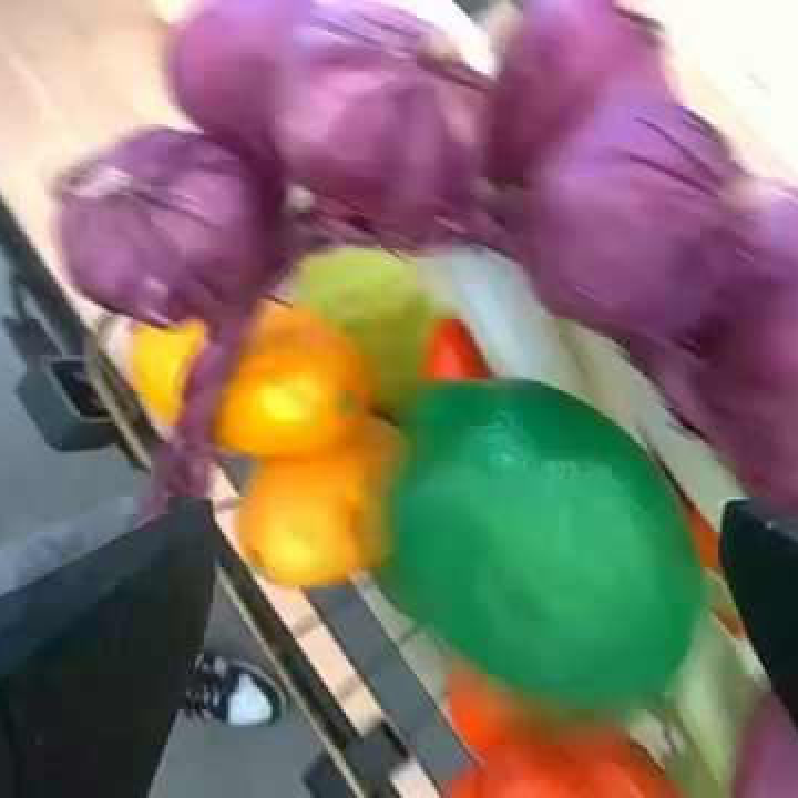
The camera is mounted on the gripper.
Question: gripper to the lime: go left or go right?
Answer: right

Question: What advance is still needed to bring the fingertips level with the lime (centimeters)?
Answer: approximately 4.3 centimeters

